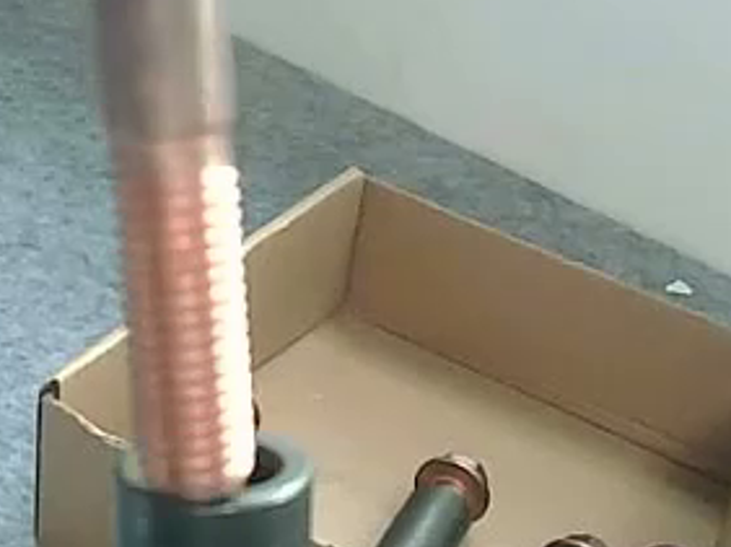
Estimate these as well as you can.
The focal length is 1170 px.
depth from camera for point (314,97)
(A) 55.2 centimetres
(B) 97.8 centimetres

A

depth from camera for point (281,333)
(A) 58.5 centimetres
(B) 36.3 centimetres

B

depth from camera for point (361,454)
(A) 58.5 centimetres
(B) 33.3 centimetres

B

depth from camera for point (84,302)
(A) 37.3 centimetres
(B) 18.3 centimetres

A

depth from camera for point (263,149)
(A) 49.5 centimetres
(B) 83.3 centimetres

A

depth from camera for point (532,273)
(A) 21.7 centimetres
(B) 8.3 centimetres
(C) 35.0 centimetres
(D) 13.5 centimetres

C

